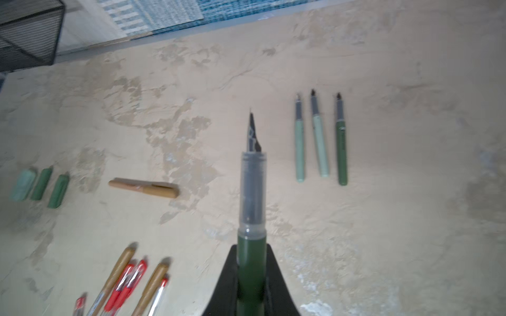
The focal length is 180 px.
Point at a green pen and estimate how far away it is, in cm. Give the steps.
Pixel: (340, 113)
Edges: (339, 93), (342, 185)
Size in the image = √((342 − 339)² + (185 − 93)²) = 92 px
Physical size ≈ 12.3 cm
Distance = focal length × physical size ÷ size in the image = 180 × 12.3 ÷ 92 = 24.1 cm
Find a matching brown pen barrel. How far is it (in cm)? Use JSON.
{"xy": [153, 283], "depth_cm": 24.5}
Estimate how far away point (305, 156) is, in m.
0.251
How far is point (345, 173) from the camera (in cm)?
22.8
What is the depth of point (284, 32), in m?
0.310
